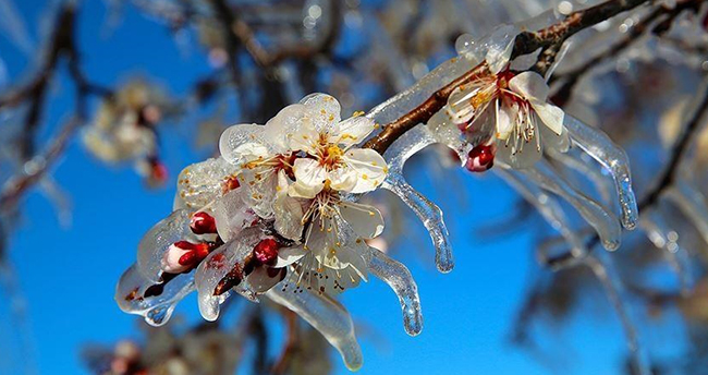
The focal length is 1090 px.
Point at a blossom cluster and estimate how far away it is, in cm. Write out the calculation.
Location: (271, 222)
Endpoints: (117, 297), (387, 170)
Apparent size = sqrt((387 - 117)**2 + (297 - 170)**2) = 298 px
True size ~ 6.2 cm
Distance = focal length * true size / apparent size = 1090 * 6.2 / 298 = 22.7 cm
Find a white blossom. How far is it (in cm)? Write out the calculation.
Location: (509, 113)
Endpoints: (471, 82), (563, 150)
Apparent size = sqrt((563 - 471)**2 + (150 - 82)**2) = 114 px
True size ~ 2.6 cm
Distance = focal length * true size / apparent size = 1090 * 2.6 / 114 = 24.9 cm
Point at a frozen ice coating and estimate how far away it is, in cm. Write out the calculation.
Location: (416, 197)
Endpoints: (400, 137), (446, 271)
Apparent size = sqrt((446 - 400)**2 + (271 - 137)**2) = 142 px
True size ~ 3.1 cm
Distance = focal length * true size / apparent size = 1090 * 3.1 / 142 = 23.8 cm
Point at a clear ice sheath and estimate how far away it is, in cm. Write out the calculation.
Location: (609, 162)
Endpoints: (566, 113), (637, 219)
Apparent size = sqrt((637 - 566)**2 + (219 - 113)**2) = 128 px
True size ~ 2.9 cm
Distance = focal length * true size / apparent size = 1090 * 2.9 / 128 = 24.7 cm
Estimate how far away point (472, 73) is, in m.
0.24
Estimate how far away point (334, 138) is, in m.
0.23
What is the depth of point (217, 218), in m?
0.22
